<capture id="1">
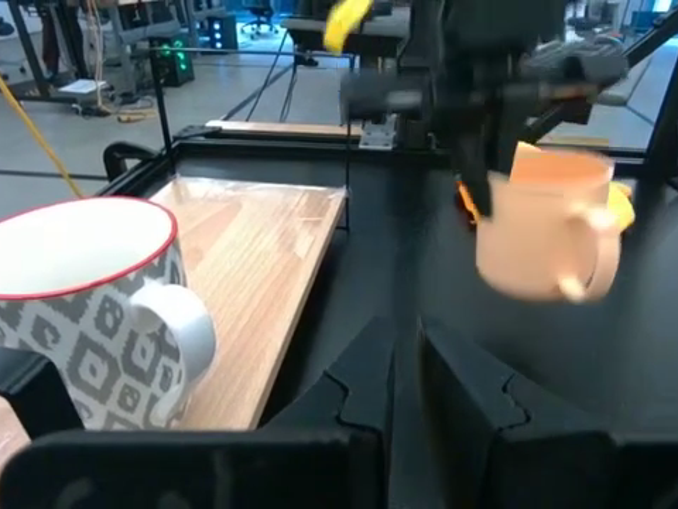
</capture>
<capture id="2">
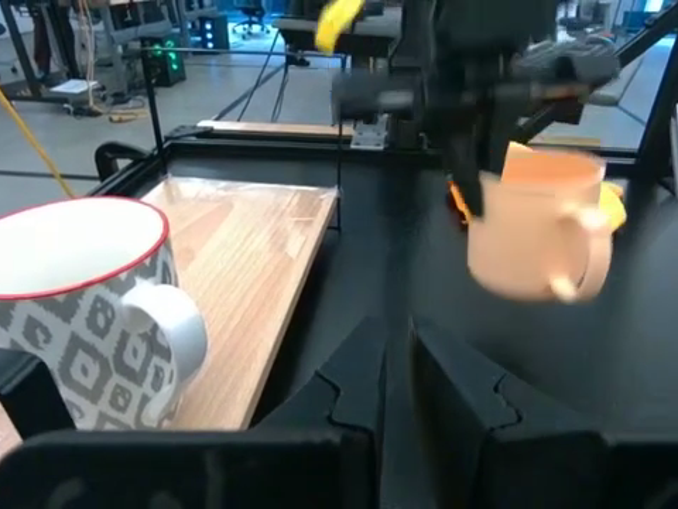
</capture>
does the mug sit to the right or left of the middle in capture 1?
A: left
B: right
B
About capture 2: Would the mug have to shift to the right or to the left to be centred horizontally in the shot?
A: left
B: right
A
